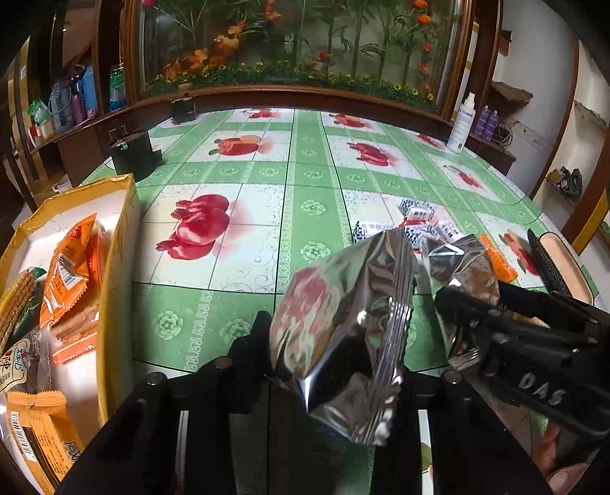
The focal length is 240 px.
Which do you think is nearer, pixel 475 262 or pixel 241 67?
pixel 475 262

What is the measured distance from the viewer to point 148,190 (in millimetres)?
222

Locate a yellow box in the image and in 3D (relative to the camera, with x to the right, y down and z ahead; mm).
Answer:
(114, 266), at (-110, 6, 104)

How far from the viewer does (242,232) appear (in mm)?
188

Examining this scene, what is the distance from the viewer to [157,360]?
11.0 centimetres

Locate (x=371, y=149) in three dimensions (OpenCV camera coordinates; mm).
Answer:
(113, -176, 348)

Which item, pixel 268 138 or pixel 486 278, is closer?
pixel 486 278

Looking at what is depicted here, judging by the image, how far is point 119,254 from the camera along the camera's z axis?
11.7 cm

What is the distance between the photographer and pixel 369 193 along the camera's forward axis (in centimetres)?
24.8

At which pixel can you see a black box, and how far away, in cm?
[131,152], 20.8 cm

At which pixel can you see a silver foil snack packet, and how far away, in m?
(343, 312), 0.072 m

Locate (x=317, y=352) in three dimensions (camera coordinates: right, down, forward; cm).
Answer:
(0.5, 3.1, 7.0)

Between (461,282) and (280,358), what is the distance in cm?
12.0

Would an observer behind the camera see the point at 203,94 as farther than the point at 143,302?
Yes

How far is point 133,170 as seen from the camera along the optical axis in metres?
0.224

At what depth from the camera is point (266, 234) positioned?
18.8 cm

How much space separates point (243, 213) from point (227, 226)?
21mm

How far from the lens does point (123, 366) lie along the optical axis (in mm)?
84

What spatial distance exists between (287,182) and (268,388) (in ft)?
0.666

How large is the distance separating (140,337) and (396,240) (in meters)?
0.154
